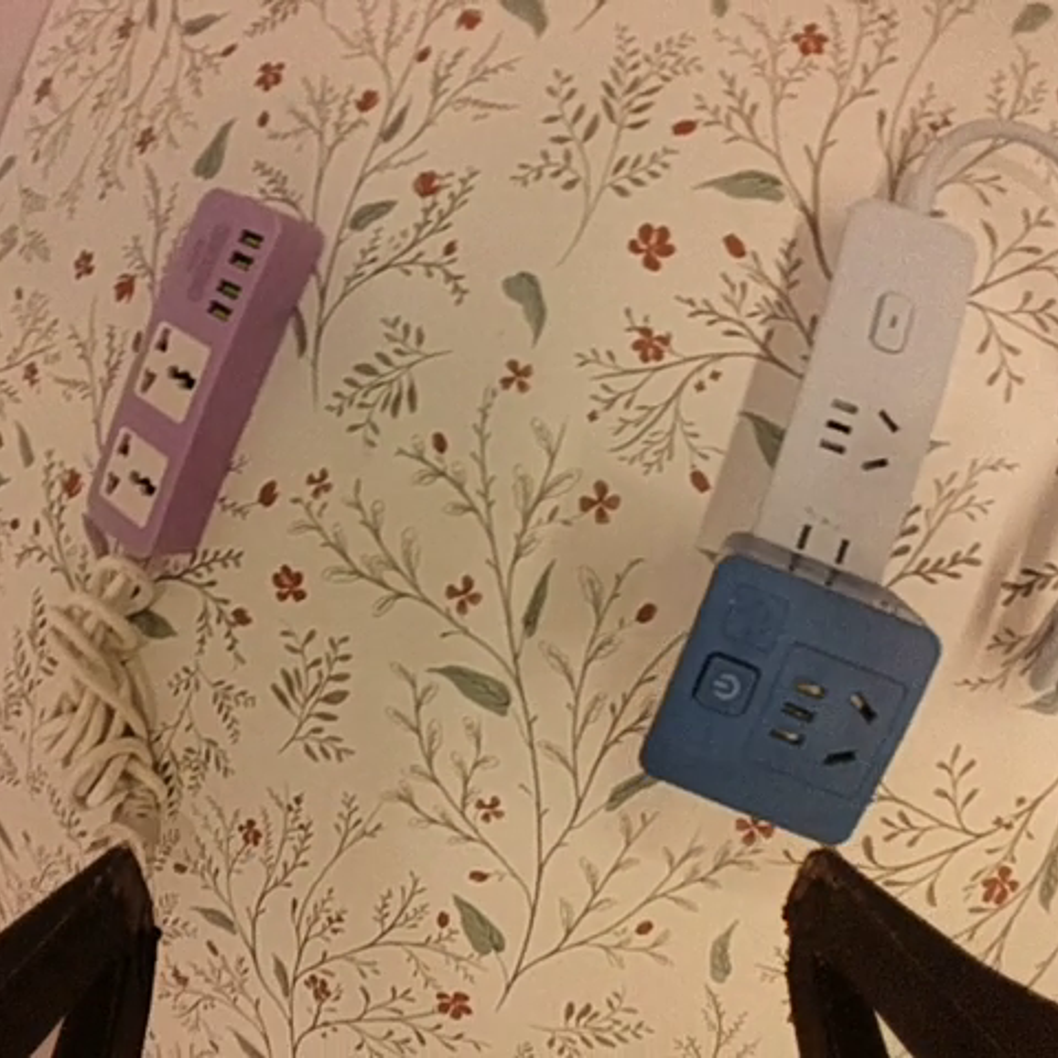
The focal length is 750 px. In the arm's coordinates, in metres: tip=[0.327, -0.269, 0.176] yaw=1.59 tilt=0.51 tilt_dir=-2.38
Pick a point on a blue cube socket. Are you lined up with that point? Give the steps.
Blue cube socket: pixel (803, 673)
Going straight down, the gripper lands at: (648, 639)
Gap right in the image ≈ 0.048 m
Gap up in the image ≈ 0.013 m, ignoring height (the point only appears below the landing spot because of the viewpoint)
Image right, in the arm's axes = (cos(yaw), sin(yaw)) = (cos(1.59), sin(1.59)) = (-0.019, 1.000)
Image up, in the arm's axes = (-sin(yaw), cos(yaw)) = (-1.000, -0.019)
Move = gap right × image right + gap up × image up = 0.048 × (-0.019, 1.000) + 0.013 × (-1.000, -0.019) = (-0.014, 0.048) m
Goal = tip + move = (0.327, -0.269) + (-0.014, 0.048) = (0.313, -0.221) m
Length of the move = √((-0.014)² + 0.048²) = 0.050 m
Lined up (within 0.02 m)? 0.050 ≥ 0.02, so no
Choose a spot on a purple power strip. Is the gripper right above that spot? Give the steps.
Purple power strip: pixel (239, 274)
Going straight down, the gripper lands at: (648, 639)
Gap right in the image ≈ -0.153 m
Gap up in the image ≈ 0.137 m
Image right, in the arm's axes = (cos(yaw), sin(yaw)) = (cos(1.59), sin(1.59)) = (-0.019, 1.000)
Image up, in the arm's axes = (-sin(yaw), cos(yaw)) = (-1.000, -0.019)
Move = gap right × image right + gap up × image up = -0.153 × (-0.019, 1.000) + 0.137 × (-1.000, -0.019) = (-0.134, -0.156) m
Goal = tip + move = (0.327, -0.269) + (-0.134, -0.156) = (0.193, -0.425) m
Length of the move = √((-0.134)² + (-0.156)²) = 0.206 m
Lined up (within 0.02 m)? 0.206 ≥ 0.02, so no
